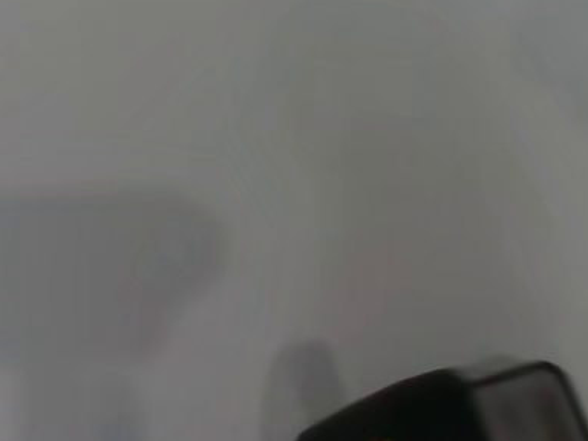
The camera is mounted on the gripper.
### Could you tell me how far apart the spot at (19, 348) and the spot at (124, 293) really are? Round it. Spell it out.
Three centimetres.

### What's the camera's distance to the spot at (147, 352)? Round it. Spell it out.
Twenty-seven centimetres.

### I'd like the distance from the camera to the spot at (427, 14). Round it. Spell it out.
Thirty-one centimetres.

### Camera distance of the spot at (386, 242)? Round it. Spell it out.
Twenty-eight centimetres.

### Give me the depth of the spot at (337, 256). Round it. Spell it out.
Twenty-eight centimetres.

